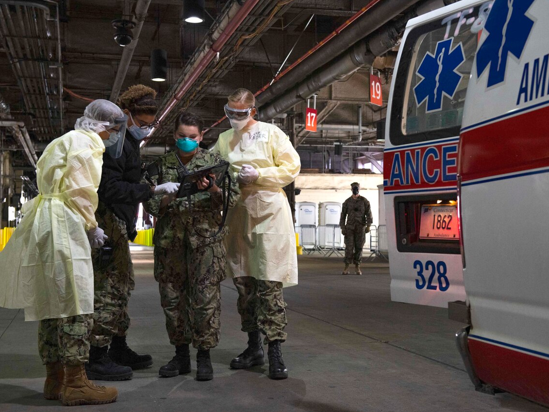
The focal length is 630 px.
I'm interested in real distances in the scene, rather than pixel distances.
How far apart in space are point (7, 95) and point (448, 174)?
20.4 metres

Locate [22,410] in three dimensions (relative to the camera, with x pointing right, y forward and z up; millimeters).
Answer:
(-1339, 3373, -1085)

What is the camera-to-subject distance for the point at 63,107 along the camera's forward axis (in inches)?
753

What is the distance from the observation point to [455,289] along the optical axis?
3233 millimetres

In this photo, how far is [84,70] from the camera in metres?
16.8

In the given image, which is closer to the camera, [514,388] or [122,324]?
[514,388]

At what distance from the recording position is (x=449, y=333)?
5588mm

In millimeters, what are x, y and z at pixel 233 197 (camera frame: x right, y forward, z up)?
(-266, 4072, 55)

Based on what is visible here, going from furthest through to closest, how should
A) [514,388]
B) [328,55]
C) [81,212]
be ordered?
1. [328,55]
2. [81,212]
3. [514,388]

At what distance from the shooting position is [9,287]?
3.45m

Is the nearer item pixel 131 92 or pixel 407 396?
pixel 407 396

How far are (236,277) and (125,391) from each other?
1028 mm

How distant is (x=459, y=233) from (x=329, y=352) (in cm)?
283

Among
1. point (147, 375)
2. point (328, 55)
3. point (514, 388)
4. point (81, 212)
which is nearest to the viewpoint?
point (514, 388)

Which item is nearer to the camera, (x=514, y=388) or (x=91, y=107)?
(x=514, y=388)

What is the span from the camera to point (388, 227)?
3714 mm

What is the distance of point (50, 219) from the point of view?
342cm

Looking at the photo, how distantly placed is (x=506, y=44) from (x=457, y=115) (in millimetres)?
1546

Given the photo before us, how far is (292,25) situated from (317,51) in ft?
8.36

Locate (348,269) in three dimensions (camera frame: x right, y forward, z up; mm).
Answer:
(1571, 13378, -1359)

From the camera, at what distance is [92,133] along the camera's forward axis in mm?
3602

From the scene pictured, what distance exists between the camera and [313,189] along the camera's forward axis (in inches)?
1237

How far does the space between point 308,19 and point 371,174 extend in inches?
727
